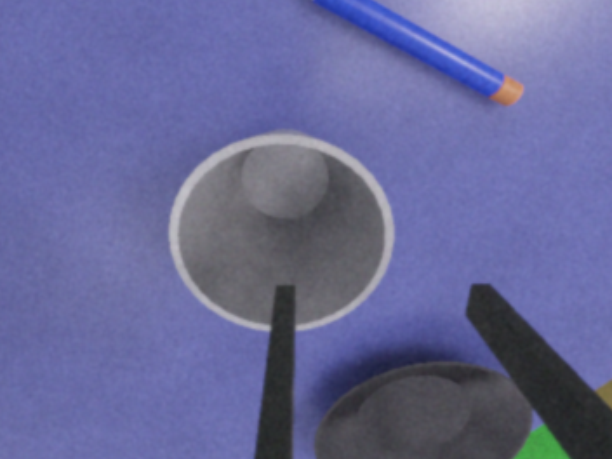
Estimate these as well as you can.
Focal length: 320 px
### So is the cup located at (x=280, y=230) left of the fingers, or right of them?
left

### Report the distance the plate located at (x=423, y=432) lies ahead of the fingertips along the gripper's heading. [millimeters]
125

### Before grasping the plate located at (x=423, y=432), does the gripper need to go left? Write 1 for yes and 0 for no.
0

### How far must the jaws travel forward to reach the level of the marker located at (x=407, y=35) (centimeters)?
9.8

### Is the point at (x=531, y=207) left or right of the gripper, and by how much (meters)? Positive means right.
+0.126

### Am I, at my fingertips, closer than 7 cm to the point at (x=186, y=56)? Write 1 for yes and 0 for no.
0

